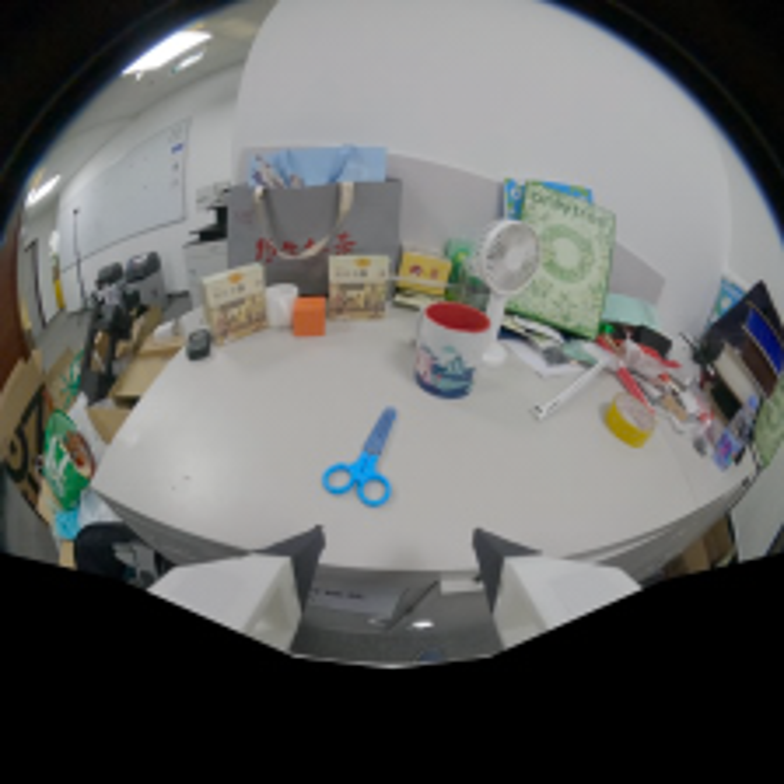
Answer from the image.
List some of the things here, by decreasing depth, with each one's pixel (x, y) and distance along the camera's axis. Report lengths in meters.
1. yellow box: [432, 267], 0.540 m
2. green book: [568, 285], 0.491 m
3. yellow box: [358, 285], 0.474 m
4. white mug: [281, 299], 0.447 m
5. gray paper bag: [295, 232], 0.447 m
6. orange cube: [309, 313], 0.445 m
7. yellow box: [232, 299], 0.406 m
8. black computer mouse: [197, 344], 0.400 m
9. white handheld fan: [505, 257], 0.356 m
10. yellow tape roll: [631, 421], 0.323 m
11. white mug: [453, 337], 0.322 m
12. blue scissors: [362, 470], 0.279 m

